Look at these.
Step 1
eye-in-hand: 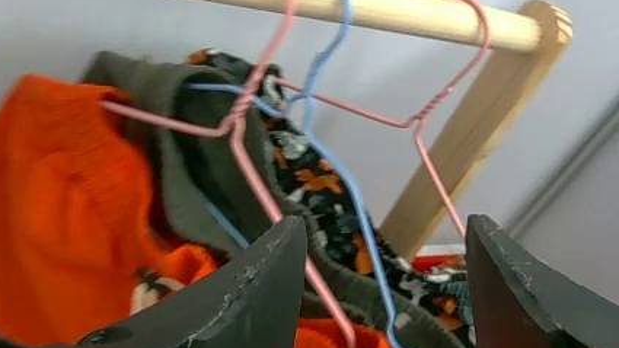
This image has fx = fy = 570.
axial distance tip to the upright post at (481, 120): 238 mm.
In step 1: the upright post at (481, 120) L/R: Right.
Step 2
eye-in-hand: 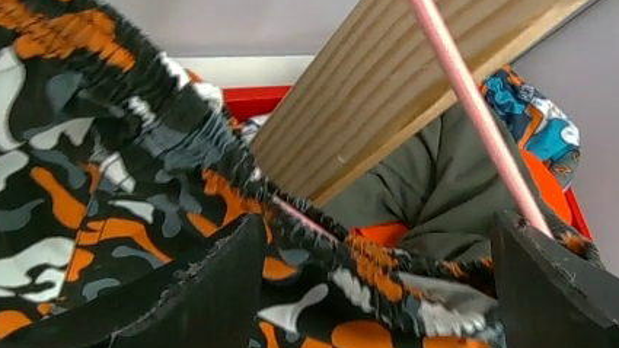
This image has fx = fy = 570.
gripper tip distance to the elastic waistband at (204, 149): 54 mm.
